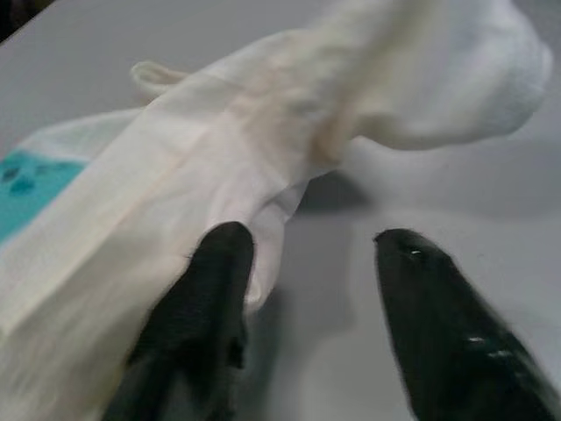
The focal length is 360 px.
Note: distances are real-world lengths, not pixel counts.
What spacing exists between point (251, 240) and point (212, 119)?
0.092 m

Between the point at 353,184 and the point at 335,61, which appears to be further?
the point at 353,184

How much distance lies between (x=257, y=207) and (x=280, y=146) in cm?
2.8

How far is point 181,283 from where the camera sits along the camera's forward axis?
0.234ft

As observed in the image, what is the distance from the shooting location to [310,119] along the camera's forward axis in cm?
14.3

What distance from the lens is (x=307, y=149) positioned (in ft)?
0.493

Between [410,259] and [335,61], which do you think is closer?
[410,259]

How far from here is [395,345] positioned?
0.088m

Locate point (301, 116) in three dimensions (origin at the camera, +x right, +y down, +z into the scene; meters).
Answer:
(0.007, -0.038, 0.143)

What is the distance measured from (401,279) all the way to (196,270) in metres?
0.046

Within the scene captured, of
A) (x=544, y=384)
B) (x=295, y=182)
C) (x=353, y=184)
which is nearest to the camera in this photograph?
(x=544, y=384)

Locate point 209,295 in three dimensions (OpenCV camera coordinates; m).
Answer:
(-0.014, 0.016, 0.066)

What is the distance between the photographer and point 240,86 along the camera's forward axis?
161 mm

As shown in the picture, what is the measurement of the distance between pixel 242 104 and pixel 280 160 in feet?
0.108

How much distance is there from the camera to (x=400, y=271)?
0.082 metres

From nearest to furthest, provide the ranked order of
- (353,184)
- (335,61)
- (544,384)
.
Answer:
(544,384)
(335,61)
(353,184)

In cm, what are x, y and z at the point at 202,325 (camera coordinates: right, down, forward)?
(-1.4, 2.0, 6.1)

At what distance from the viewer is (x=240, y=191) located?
0.147m

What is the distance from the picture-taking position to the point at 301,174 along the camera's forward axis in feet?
0.515

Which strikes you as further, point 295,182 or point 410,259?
point 295,182

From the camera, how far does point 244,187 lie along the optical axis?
148mm

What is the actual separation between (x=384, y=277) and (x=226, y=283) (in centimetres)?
4.6

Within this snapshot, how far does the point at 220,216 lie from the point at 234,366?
74mm
